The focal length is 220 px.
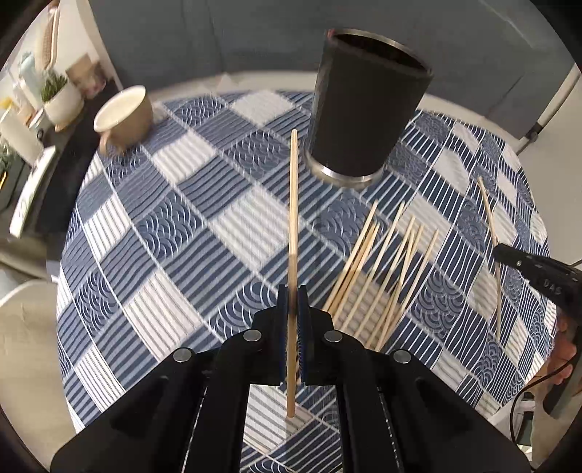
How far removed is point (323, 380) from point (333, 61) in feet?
0.685

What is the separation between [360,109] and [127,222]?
0.290 m

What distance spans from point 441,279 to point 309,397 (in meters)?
0.206

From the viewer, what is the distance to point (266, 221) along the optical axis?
0.242 m

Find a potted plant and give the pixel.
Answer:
(60, 95)

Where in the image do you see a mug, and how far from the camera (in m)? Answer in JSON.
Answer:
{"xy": [124, 118], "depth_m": 0.213}

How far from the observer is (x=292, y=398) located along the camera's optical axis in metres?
0.117

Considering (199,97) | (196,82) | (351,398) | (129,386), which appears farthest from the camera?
(196,82)

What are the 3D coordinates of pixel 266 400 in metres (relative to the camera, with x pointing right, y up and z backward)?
(-0.023, -0.160, -0.176)

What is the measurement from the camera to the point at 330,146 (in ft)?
0.731

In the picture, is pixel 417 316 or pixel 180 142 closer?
pixel 417 316

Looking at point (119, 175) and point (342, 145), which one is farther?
point (119, 175)

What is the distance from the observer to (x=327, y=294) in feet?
0.715

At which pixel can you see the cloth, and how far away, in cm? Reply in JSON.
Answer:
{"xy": [233, 226], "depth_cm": 23.8}

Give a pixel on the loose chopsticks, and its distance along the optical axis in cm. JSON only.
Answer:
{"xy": [371, 272], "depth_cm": 22.7}

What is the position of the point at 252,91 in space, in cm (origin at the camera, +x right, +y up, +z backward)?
(-6.5, 25.1, -32.4)

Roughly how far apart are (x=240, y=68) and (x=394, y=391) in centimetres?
48.5

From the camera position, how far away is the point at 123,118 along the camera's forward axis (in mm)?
214

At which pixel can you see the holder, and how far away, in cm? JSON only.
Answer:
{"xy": [367, 106], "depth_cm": 15.8}

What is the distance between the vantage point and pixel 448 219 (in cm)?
26.1

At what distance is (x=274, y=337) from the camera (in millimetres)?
81

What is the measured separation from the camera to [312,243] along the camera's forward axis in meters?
0.236
